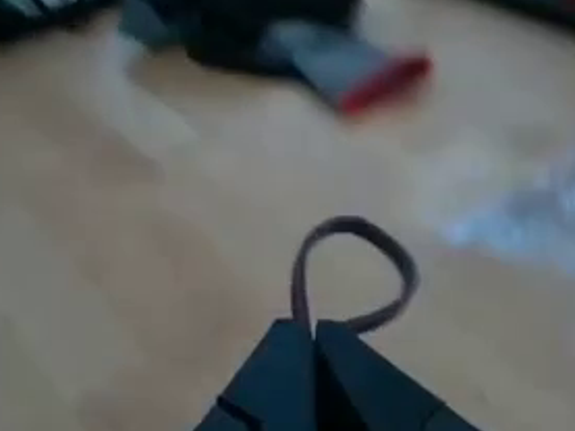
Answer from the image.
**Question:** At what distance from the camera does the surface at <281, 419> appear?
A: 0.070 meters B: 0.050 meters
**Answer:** A

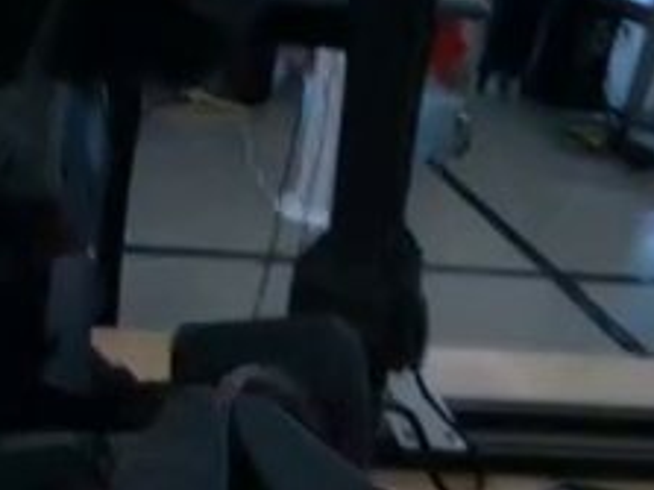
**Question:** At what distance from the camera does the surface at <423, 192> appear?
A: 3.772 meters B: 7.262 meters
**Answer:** A

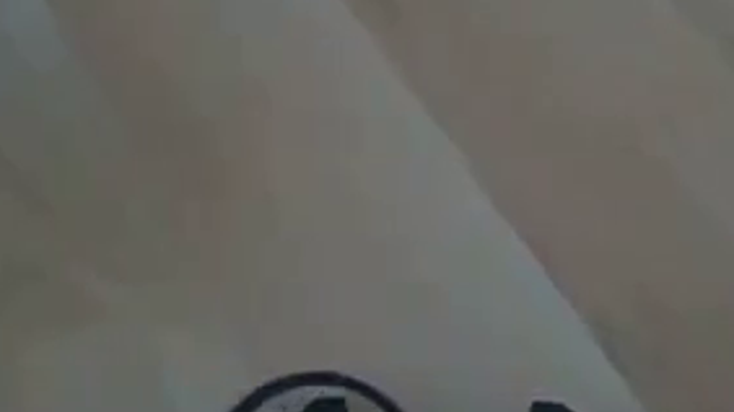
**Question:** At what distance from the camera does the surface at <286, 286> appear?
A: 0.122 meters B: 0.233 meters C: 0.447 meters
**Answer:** A

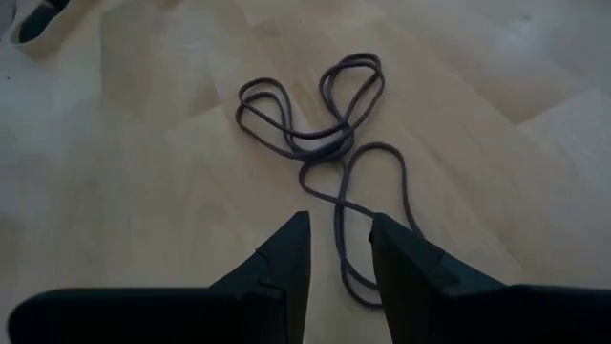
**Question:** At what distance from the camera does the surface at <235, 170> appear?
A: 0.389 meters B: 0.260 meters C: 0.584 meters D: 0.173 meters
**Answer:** D

